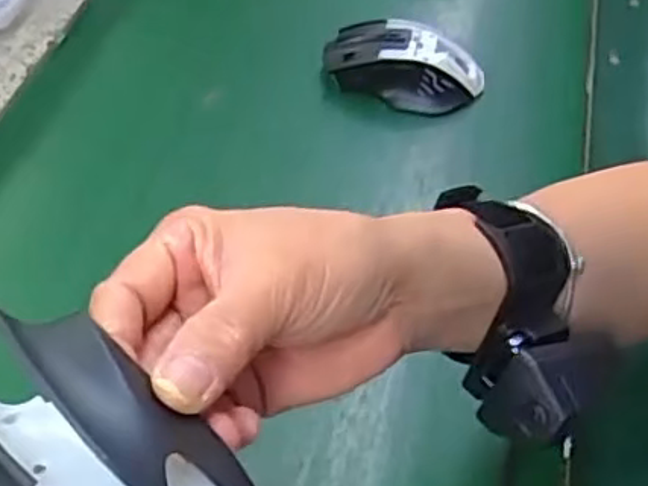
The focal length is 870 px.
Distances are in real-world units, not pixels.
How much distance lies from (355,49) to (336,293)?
0.393 metres

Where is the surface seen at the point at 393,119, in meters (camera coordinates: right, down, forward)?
(0.050, -0.088, 0.625)

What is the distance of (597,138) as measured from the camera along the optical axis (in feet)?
2.013

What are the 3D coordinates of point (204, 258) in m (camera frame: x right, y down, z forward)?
(-0.039, 0.005, 0.280)

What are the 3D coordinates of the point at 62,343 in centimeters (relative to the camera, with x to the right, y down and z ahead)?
(-7.1, 2.8, 23.3)

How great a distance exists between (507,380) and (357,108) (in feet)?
1.122

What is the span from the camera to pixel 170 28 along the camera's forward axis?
0.636 m

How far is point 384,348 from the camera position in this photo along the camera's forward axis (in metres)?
0.302

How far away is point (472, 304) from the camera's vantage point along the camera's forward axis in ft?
1.058

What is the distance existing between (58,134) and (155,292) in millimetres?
342

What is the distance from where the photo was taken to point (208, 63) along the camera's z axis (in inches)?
24.92

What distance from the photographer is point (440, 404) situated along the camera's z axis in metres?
0.442

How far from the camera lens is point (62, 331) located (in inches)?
9.32

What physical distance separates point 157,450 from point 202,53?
458mm

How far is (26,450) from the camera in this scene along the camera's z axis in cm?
23.3

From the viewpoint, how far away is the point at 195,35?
64.8 cm
